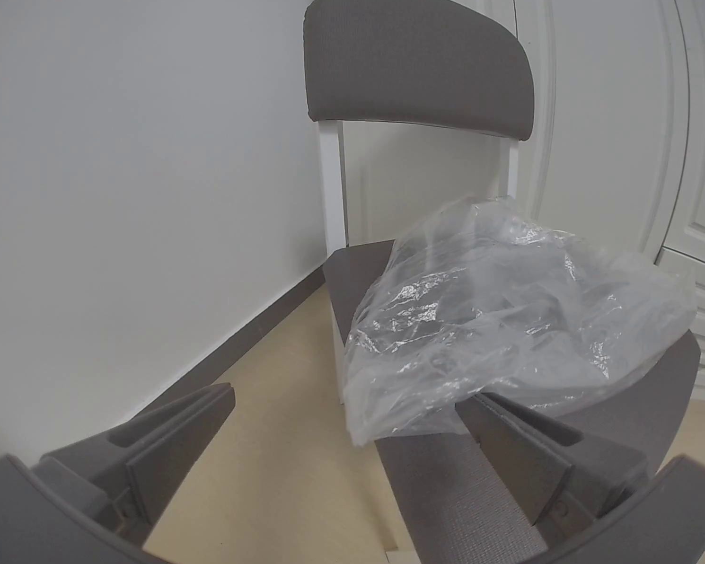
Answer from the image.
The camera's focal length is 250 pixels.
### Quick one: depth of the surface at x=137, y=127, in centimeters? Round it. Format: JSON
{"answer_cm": 31}

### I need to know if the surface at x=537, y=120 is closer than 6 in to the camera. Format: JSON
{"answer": false}

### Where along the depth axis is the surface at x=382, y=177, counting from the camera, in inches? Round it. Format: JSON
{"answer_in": 22}

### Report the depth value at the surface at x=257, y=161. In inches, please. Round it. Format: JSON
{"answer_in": 23}

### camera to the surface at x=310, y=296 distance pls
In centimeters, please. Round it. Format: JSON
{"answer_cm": 98}

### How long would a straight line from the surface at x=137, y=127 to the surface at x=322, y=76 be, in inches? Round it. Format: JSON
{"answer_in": 15}

